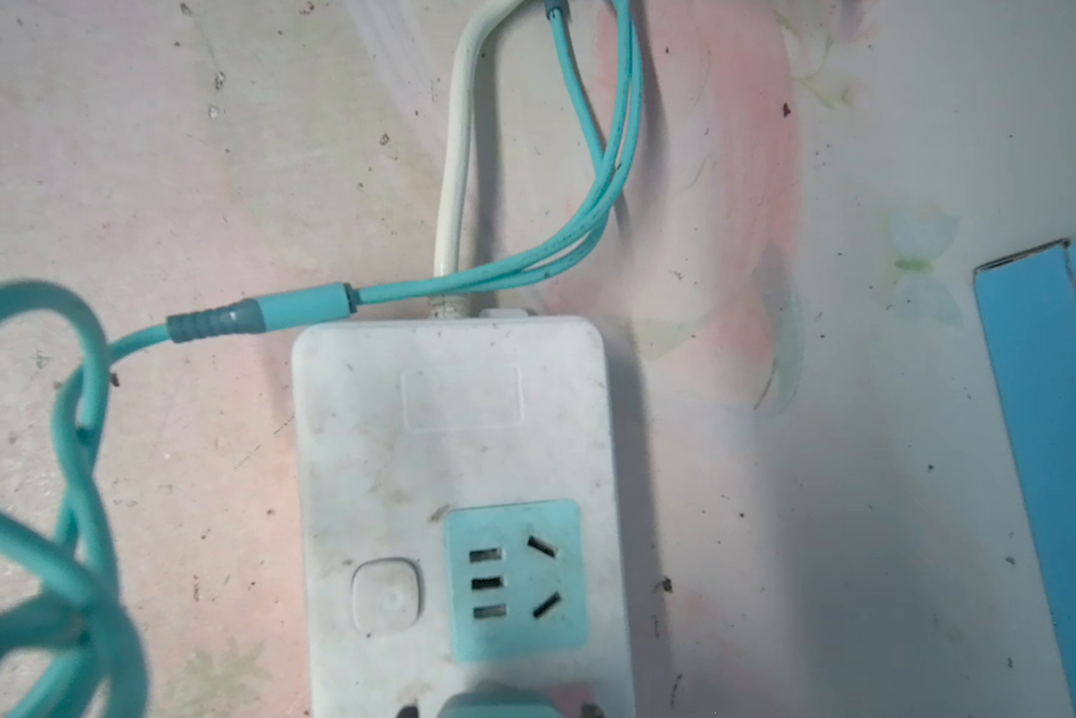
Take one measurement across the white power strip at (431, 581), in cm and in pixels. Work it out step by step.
Physical size ≈ 7.4 cm
Edge pixels: (307, 589), (621, 570)
Size in the image = √((621 − 307)² + (589 − 570)²) = 315 px
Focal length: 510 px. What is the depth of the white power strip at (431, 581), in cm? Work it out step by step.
Depth = focal length × physical size ÷ size in the image = 510 × 7.4 ÷ 315 = 12.0 cm
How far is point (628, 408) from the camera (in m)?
0.16
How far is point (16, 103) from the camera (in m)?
0.14
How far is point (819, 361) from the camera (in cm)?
17.8
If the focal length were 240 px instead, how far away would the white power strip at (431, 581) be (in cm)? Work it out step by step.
Depth = focal length × physical size ÷ size in the image = 240 × 7.4 ÷ 315 = 5.6 cm
